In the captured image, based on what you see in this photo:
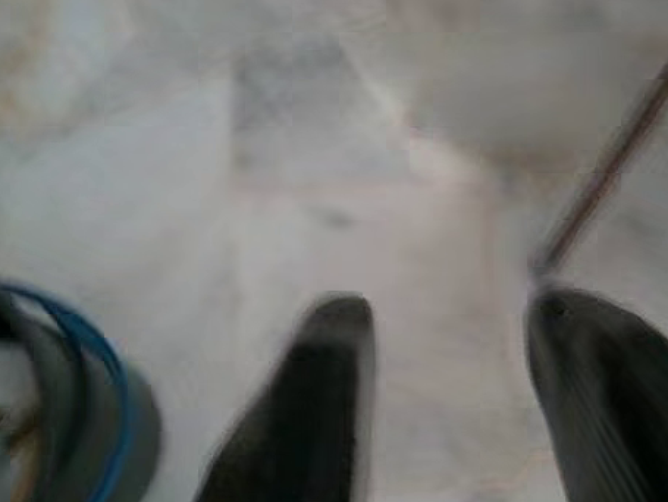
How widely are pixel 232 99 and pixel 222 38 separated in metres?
0.095

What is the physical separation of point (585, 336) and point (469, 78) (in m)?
0.852

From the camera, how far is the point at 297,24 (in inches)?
35.37

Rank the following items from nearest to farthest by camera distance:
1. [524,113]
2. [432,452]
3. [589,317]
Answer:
[589,317] → [432,452] → [524,113]

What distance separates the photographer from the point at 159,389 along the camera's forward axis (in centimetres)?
75.0

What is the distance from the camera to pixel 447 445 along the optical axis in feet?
2.119

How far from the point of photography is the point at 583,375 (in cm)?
7.1

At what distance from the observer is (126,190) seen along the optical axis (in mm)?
874

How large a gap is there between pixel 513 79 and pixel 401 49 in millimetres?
169

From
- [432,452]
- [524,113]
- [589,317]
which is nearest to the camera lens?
[589,317]

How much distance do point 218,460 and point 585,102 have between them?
0.899 meters

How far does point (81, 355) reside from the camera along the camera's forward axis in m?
0.582

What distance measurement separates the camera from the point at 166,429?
0.715 m

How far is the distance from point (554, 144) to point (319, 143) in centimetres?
33.4

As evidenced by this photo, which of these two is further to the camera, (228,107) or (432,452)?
(228,107)

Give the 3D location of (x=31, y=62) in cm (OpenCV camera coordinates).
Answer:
(-43.4, -27.1, 91.6)

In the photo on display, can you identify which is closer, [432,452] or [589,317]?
[589,317]

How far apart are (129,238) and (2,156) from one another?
0.730ft

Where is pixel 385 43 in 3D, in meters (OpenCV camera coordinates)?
(0.076, -0.304, 0.884)

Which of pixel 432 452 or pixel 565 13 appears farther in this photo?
pixel 565 13

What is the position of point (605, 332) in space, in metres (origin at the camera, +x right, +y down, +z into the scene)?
(0.033, 0.010, 0.070)

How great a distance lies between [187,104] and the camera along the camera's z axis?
2.914ft

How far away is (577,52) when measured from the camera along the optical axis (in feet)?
2.832
